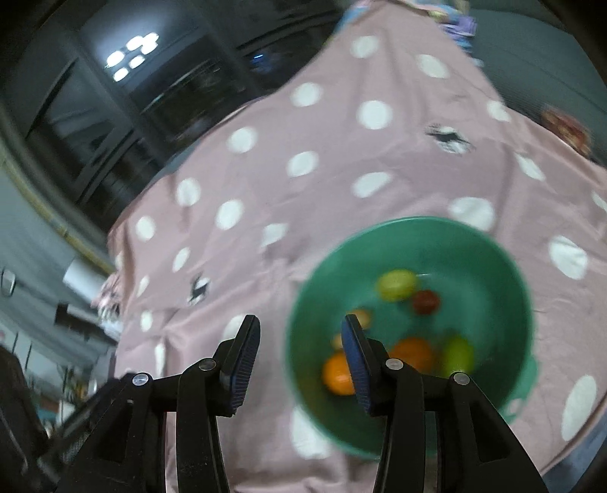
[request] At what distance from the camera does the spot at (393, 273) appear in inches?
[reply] 9.1
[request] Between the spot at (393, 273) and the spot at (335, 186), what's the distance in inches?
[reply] 9.6
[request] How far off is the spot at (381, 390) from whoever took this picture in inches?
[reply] 2.6
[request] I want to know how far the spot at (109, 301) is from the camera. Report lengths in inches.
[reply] 24.6
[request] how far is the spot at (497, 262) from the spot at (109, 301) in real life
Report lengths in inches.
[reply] 39.4
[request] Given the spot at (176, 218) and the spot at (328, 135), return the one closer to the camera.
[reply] spot at (328, 135)
